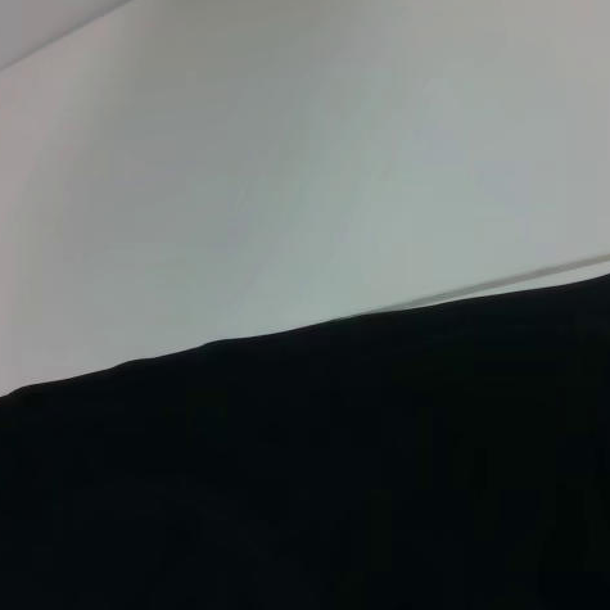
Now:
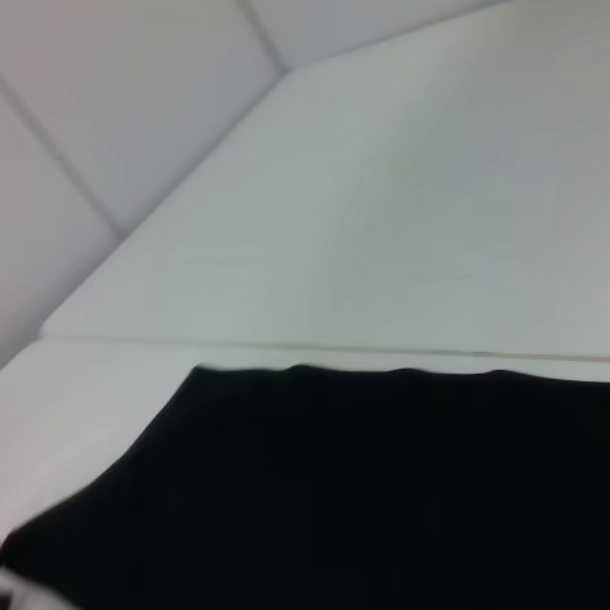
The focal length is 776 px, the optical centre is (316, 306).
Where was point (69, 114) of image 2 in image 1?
out of view
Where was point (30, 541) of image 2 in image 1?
out of view
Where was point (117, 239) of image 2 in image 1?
out of view
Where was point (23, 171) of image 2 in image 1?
out of view
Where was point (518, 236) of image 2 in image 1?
[187, 231]
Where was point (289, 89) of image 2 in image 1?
out of view
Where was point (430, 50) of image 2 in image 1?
[84, 53]
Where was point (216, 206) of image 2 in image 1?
out of view
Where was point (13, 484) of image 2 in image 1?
out of view
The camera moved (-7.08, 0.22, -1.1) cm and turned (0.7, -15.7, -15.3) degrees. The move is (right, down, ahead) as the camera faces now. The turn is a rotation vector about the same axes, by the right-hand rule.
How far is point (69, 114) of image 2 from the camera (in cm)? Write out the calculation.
In image 1: out of view, so can't triangulate
Estimated depth ≈ 97.1 cm
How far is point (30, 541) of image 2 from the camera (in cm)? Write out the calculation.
In image 1: out of view, so can't triangulate
Estimated depth ≈ 57.1 cm
